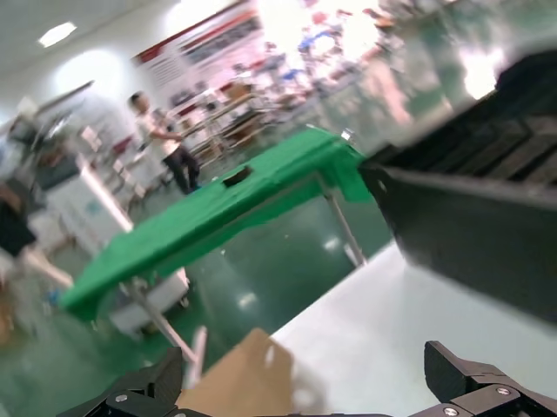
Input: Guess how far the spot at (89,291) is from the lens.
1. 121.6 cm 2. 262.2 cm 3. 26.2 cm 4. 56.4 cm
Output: 1
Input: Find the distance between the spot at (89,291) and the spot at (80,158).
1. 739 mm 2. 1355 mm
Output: 2
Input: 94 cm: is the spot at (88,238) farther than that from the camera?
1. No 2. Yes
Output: 2
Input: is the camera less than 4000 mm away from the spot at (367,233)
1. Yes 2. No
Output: 1
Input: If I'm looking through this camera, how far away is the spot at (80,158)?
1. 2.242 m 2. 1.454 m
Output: 1
